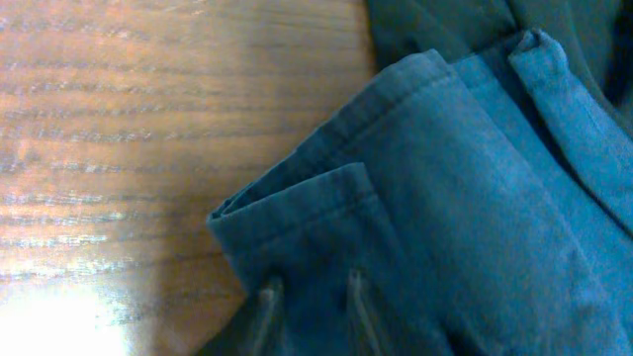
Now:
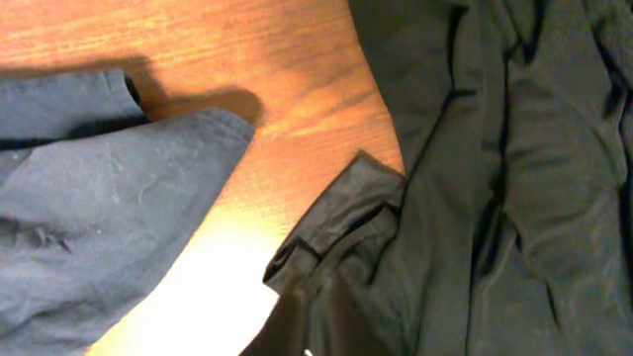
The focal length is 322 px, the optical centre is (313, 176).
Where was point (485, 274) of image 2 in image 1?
out of view
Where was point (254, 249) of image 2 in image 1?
out of view
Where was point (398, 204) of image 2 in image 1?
out of view
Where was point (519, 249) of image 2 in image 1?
out of view
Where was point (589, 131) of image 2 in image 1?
out of view
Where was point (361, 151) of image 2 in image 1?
out of view
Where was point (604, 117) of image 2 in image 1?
out of view
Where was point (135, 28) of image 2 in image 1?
out of view
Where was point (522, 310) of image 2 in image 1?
out of view
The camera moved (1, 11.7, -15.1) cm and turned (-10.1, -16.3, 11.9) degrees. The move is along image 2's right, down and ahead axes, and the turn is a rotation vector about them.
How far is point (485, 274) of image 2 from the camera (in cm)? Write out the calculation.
In image 1: out of view, so can't triangulate
Depth by eye ≈ 24.9 cm
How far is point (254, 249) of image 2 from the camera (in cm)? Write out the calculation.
In image 1: out of view, so can't triangulate
Depth by eye ≈ 26.5 cm
